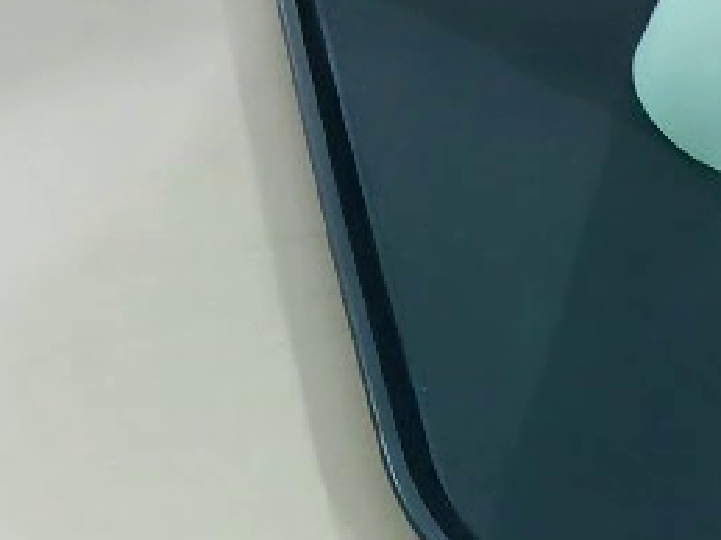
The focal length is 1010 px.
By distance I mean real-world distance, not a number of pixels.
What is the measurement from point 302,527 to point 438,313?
6.7 centimetres

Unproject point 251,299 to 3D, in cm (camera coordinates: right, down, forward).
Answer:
(-2.8, 0.7, 26.2)

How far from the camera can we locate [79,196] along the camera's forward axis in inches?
10.68

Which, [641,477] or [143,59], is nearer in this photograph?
[641,477]

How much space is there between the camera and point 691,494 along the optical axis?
0.801ft

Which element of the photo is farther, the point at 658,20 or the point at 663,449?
the point at 658,20

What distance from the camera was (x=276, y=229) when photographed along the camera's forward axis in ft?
0.899

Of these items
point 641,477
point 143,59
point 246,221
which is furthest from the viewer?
point 143,59

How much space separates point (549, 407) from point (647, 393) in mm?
28

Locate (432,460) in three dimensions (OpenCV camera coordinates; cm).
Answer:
(1.7, 4.6, 24.0)

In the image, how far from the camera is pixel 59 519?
22.6 centimetres

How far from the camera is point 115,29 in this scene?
30.3 centimetres

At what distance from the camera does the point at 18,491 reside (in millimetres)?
229

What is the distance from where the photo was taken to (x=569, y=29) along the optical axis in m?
0.322

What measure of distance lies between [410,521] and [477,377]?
48 millimetres

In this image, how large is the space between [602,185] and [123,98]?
0.143 meters

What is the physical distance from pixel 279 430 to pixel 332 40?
0.125 m

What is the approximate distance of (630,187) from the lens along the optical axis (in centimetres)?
29.2

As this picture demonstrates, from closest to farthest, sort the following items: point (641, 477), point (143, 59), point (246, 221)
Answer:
point (641, 477) < point (246, 221) < point (143, 59)

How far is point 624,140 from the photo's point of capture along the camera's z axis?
0.301 metres

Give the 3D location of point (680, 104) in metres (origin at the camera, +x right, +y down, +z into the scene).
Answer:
(0.095, -0.052, 0.293)

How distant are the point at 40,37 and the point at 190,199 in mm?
79

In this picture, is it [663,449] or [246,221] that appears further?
[246,221]
